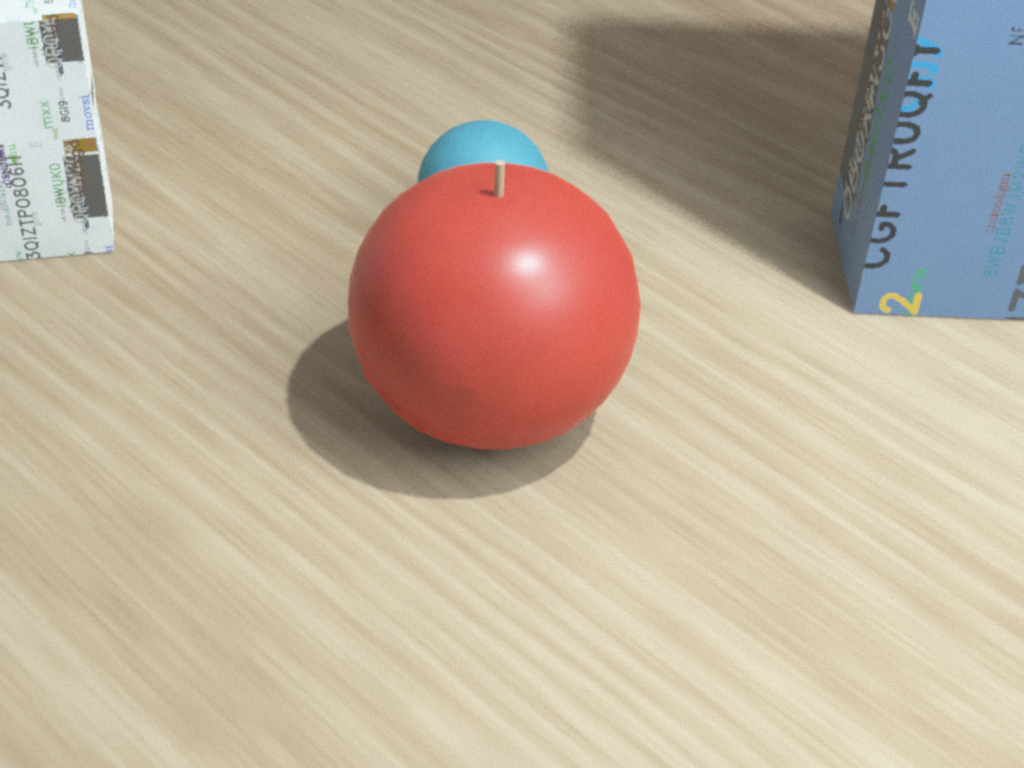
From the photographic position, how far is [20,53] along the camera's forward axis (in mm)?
463

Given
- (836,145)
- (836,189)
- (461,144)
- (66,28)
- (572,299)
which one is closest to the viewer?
(572,299)

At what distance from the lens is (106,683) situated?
388 mm

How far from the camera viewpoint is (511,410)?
1.364ft

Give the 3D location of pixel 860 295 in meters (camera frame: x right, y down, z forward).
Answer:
(0.109, -0.028, 0.502)

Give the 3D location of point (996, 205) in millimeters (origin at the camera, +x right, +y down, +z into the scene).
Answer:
(144, -53, 478)

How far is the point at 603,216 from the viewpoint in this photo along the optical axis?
0.432 m

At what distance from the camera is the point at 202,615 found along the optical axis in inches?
15.95

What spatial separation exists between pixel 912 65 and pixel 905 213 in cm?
5.1

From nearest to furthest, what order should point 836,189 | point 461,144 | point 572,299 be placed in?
point 572,299 < point 461,144 < point 836,189

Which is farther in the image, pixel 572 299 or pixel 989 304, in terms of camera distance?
pixel 989 304

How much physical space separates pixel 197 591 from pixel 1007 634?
208mm

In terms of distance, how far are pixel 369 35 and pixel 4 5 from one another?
0.189 metres

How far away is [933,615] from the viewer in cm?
41.5

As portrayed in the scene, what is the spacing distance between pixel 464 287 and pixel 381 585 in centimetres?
8.0

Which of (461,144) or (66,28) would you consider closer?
(66,28)

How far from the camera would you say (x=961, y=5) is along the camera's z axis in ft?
1.427

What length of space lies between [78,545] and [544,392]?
0.129 m

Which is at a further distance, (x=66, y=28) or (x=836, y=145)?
(x=836, y=145)

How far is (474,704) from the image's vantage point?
38.8cm

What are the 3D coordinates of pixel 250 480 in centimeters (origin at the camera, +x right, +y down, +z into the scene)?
(-7.2, 2.7, 44.2)

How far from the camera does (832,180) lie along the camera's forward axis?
56.3 centimetres

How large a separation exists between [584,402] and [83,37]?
18.9 cm
